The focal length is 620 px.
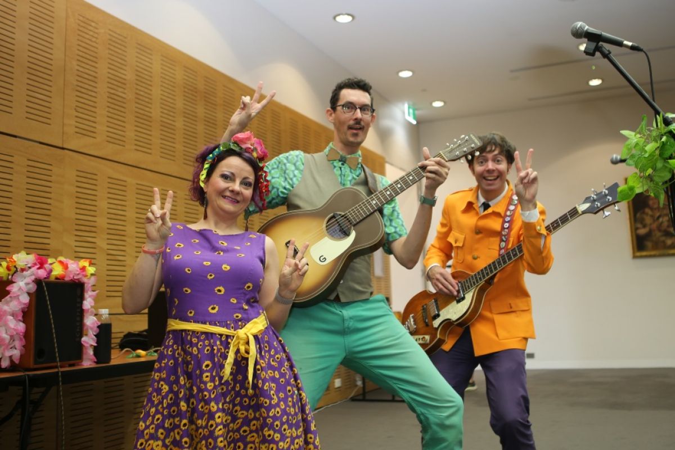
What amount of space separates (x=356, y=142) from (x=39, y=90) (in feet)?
6.65

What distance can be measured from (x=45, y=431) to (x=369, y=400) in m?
3.70

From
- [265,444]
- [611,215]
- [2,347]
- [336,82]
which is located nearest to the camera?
[265,444]

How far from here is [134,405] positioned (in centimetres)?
404

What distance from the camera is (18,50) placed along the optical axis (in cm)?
346

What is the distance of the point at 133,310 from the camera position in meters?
2.04

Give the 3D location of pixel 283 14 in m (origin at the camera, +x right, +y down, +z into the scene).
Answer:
(-0.54, -2.09, 6.15)

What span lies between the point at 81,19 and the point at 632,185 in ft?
11.3

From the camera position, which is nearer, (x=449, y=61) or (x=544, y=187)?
(x=449, y=61)

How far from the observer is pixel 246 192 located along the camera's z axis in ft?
7.12

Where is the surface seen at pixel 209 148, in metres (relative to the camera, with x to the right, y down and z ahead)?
(-0.47, -0.28, 2.26)

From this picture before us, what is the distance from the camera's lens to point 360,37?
6.82 m

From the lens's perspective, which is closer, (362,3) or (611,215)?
(362,3)

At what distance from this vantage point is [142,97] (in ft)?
14.1

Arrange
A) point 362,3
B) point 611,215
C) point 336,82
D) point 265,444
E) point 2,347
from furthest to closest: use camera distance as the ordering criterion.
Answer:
1. point 611,215
2. point 336,82
3. point 362,3
4. point 2,347
5. point 265,444

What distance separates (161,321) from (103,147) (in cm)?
121

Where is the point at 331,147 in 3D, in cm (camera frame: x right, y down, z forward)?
(-3, -34, 273)

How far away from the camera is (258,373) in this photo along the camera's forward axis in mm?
1915

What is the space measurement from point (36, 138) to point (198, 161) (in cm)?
171

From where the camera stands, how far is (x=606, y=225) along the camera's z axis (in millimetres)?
9109

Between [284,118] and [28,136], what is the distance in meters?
2.91

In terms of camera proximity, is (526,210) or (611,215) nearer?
(526,210)

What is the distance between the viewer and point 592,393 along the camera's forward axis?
6.53 m
